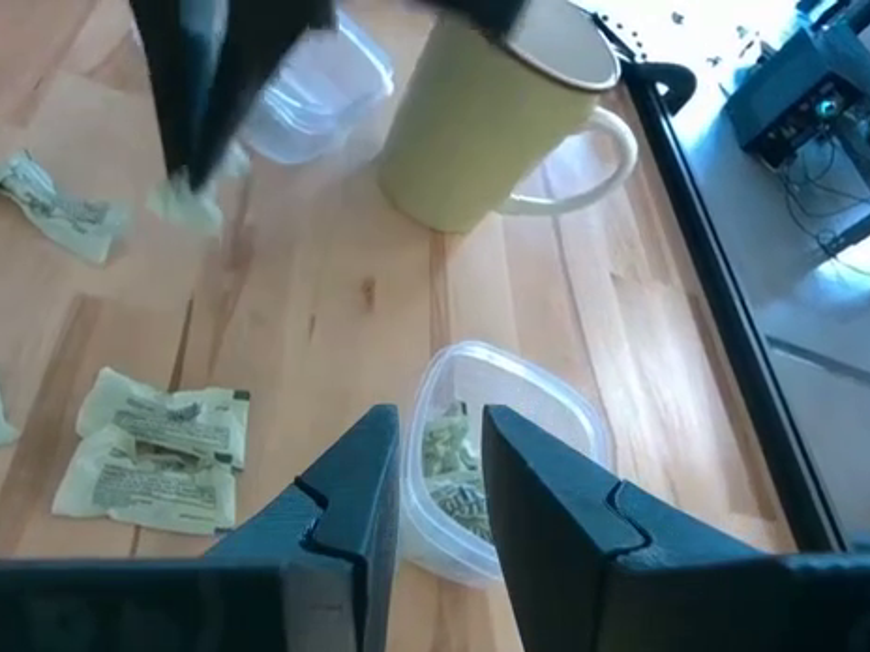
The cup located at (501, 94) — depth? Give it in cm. 28.2
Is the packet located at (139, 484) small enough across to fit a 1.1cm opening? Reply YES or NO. NO.
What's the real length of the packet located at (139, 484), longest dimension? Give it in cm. 5.5
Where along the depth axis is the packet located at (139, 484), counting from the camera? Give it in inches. 8.2
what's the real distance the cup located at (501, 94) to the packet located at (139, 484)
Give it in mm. 225
